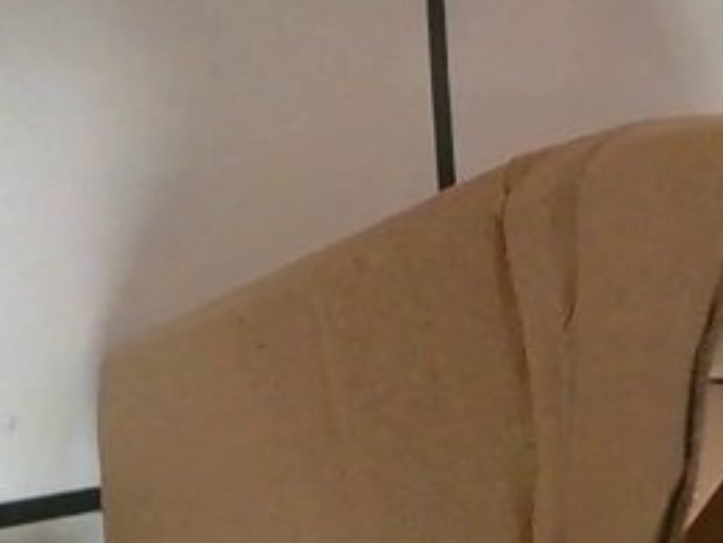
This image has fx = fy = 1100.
Farther one, the surface at [31, 199] or the surface at [229, 424]? The farther one is the surface at [31, 199].
Find which of the surface at [223, 452] and the surface at [371, 341] lies farther from the camera. My answer is the surface at [223, 452].
When you look at this photo, can you tell me which of the two, the surface at [232, 421] or the surface at [290, 226], is positioned farther away from the camera that took it? The surface at [290, 226] is the farther one.
